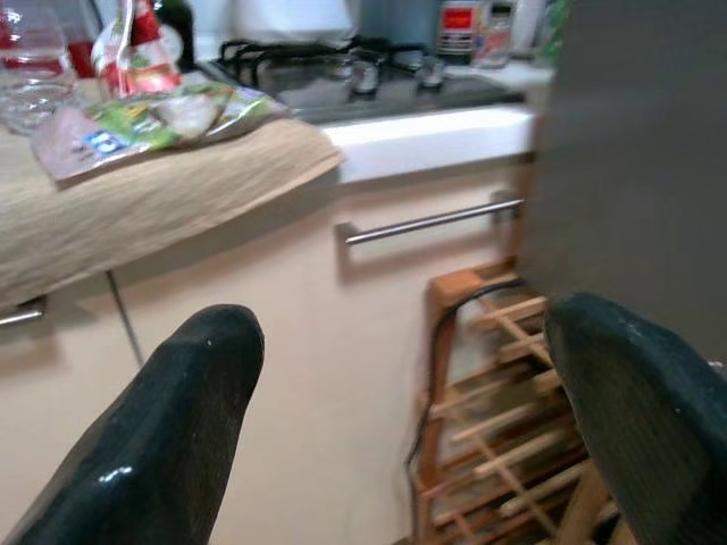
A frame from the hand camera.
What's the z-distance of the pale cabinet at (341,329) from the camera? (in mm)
Approximately 469 mm
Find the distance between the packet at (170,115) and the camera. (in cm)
Approximately 33.8 cm
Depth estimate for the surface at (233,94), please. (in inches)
Approximately 14.6 in
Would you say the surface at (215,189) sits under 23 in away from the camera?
Yes
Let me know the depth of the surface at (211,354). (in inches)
Approximately 2.9 in
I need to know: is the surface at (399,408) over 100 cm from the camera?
No
